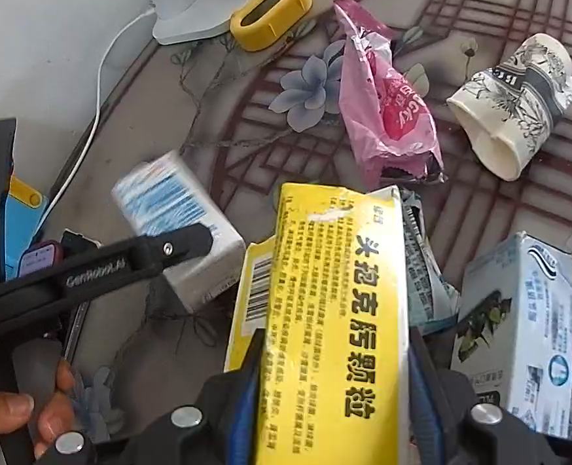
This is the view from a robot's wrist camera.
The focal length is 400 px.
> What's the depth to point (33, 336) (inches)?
6
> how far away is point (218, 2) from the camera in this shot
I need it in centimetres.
40
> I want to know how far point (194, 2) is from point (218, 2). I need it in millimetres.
37
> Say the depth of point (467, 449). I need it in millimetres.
67
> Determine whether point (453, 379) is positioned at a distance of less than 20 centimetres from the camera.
Yes
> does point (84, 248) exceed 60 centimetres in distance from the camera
No
